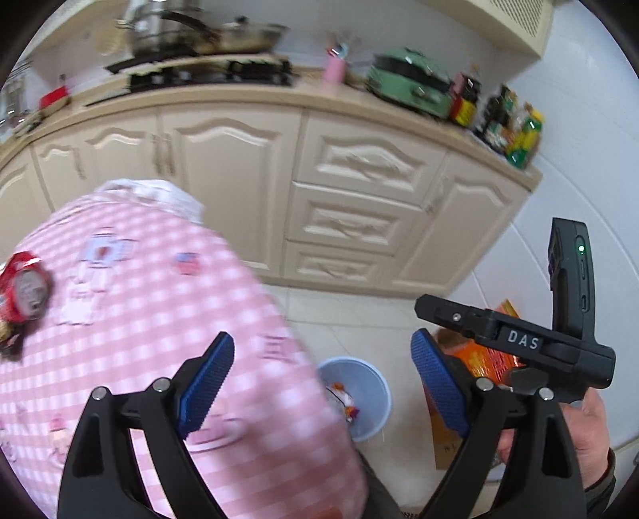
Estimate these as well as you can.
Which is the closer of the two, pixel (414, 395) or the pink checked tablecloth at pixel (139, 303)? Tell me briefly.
the pink checked tablecloth at pixel (139, 303)
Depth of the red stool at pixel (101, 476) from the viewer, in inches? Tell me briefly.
I can't tell, because I don't see any red stool.
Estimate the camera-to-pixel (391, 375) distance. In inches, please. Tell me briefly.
Its depth is about 35.9 in.
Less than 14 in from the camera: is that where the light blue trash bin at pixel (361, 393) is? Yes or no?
no
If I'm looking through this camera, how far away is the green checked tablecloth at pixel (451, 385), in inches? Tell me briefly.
I can't spot any green checked tablecloth.
